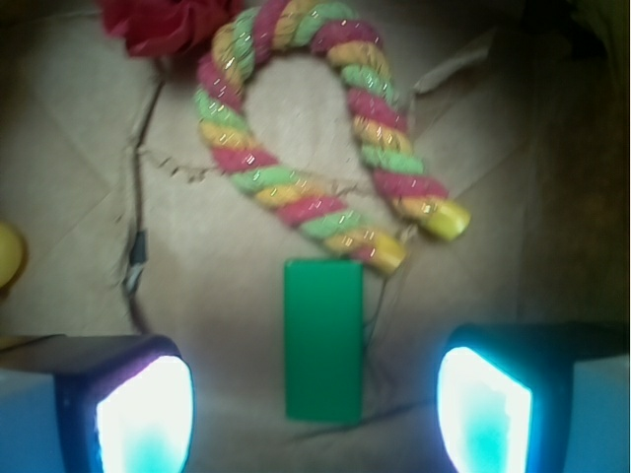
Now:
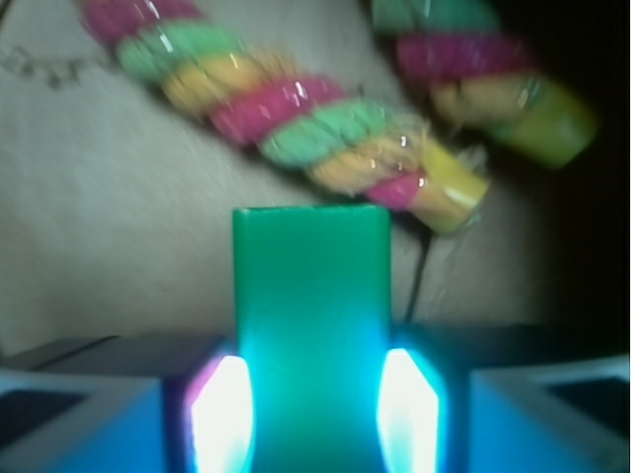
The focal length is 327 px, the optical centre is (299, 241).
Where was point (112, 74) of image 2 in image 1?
[222, 178]
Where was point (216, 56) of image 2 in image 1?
[281, 185]
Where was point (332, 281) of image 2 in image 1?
[331, 293]
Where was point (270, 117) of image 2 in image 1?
[304, 215]
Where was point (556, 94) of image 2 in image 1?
[447, 209]
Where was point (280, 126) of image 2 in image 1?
[309, 219]
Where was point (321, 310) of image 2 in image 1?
[325, 307]
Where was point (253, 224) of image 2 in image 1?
[294, 263]
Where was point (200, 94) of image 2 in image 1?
[271, 201]
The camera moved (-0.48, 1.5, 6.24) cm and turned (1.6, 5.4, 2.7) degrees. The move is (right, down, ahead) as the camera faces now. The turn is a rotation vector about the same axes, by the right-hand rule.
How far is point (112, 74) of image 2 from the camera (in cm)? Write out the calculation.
Same point in image 1: (222, 178)
Lens distortion: too large to triangulate
Estimated depth: about 6.6 cm
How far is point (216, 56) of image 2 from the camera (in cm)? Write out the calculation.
Same point in image 1: (281, 185)
Lens distortion: small
With the camera's turn undone = (281, 185) rotated by (-1.6, -5.4, -2.7) degrees = (248, 195)
Disparity in y = 195 - 56 = 139 px
Pixels from centre = 195 - 241 = -46 px
Depth = (focal length * move down - pixels from centre * move ahead) / disparity = (327 * 1.5 - (-46) * 6.24) / 139 = (490.5 - (-287.04)) / 139 = 777.54 / 139 = 5.6 cm
